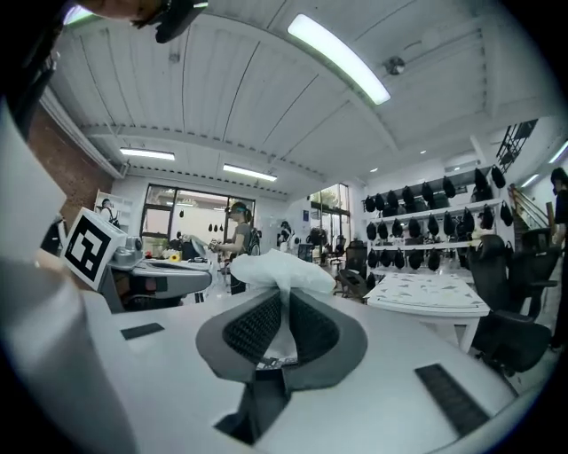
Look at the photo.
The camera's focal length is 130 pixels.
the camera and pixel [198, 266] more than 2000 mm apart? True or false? false
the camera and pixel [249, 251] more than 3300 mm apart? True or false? false
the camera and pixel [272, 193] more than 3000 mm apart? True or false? true
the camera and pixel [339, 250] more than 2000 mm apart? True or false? true
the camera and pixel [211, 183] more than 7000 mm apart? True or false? false
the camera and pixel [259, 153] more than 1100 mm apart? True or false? true
